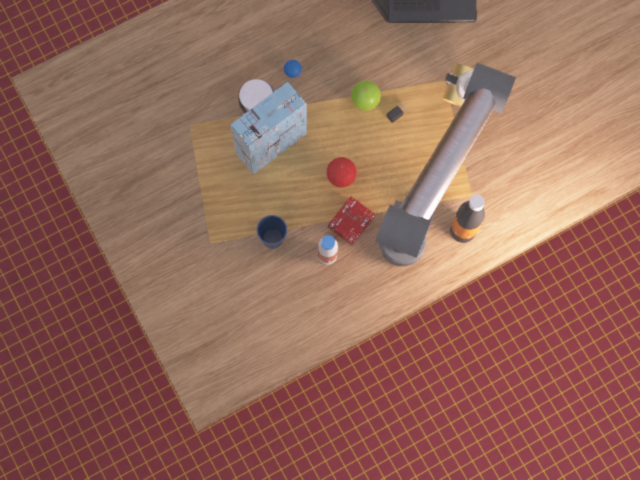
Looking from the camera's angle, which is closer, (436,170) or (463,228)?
(436,170)

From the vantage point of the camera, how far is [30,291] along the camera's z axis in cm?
335.0

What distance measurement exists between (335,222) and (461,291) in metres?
0.827

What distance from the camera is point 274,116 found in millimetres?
2530

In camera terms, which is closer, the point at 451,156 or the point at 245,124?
the point at 451,156

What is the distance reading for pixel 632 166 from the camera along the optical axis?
271.7 cm

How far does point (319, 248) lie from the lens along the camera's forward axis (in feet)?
8.432

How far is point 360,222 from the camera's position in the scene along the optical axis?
2648 millimetres

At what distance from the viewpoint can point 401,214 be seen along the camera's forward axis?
2.265 meters

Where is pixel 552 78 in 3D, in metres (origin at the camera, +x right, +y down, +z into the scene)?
(0.548, -0.381, 2.770)

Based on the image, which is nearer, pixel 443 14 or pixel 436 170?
pixel 436 170

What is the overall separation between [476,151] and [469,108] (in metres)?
0.354

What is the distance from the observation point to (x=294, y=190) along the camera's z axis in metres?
2.693

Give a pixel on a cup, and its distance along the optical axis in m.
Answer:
[272,231], 2.664 m

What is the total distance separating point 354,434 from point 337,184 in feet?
2.950

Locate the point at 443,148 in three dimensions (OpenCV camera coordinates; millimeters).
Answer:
(246, -182, 2340)

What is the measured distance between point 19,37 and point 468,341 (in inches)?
63.68

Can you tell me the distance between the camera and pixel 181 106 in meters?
2.743
